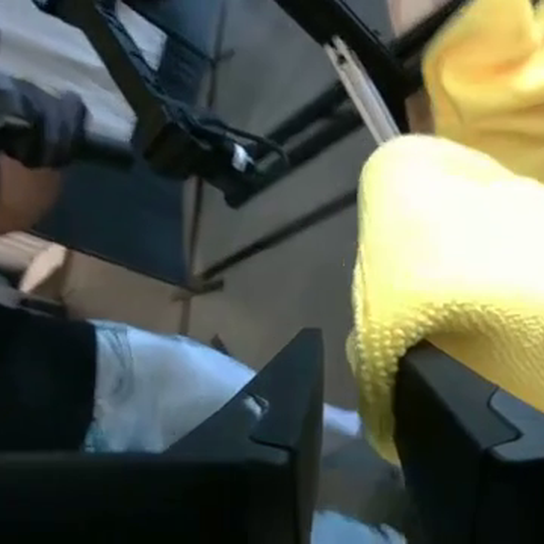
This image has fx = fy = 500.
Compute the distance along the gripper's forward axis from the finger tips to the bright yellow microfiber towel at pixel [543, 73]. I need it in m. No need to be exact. 0.31 m
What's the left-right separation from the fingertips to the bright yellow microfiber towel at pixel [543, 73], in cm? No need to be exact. 16 cm right
